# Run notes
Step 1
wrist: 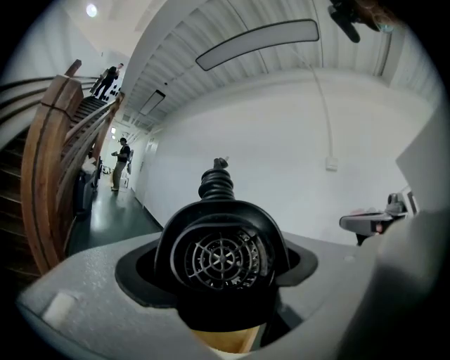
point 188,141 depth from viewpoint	1.59 metres.
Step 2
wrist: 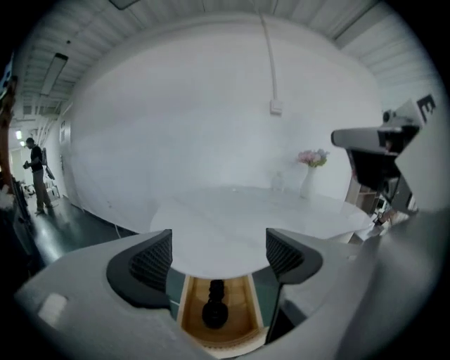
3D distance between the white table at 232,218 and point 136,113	1.11 metres.
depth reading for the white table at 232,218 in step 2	0.41 metres.
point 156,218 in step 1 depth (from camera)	1.74 metres.
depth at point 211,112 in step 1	1.44 metres.
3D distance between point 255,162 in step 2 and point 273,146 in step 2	0.18 metres.
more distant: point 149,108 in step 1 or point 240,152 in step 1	Point 149,108 in step 1.
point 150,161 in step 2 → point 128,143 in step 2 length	0.31 metres.
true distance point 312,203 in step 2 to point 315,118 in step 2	0.67 metres.
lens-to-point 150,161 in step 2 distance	0.78 metres.
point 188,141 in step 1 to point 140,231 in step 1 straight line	1.65 metres.
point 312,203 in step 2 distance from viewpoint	0.53 metres.
